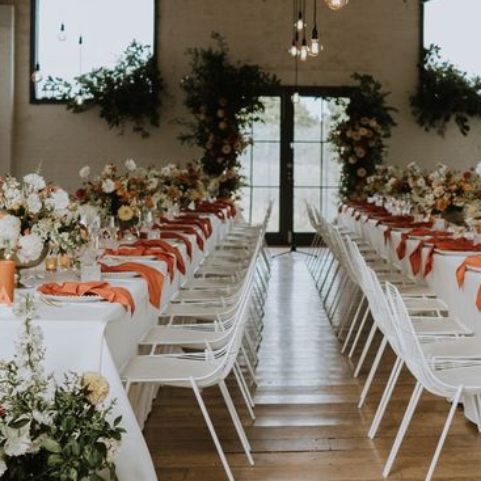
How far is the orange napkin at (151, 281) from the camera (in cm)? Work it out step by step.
Edges: (102, 263), (161, 303)
True size ≈ 36.7 cm
Apparent size = √((161 - 102)² + (303 - 263)²) = 71 px
Focal length ≈ 900 px
Distance = focal length · true size / apparent size = 900 · 36.7 / 71 = 465.2 cm
